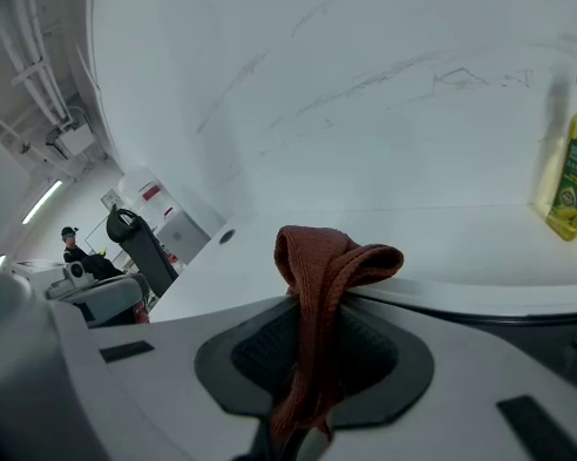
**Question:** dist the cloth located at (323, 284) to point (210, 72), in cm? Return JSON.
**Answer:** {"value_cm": 41.3}

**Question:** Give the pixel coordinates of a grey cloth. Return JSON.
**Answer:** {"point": null}

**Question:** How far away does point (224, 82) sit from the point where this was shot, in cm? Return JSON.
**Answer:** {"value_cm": 26.6}

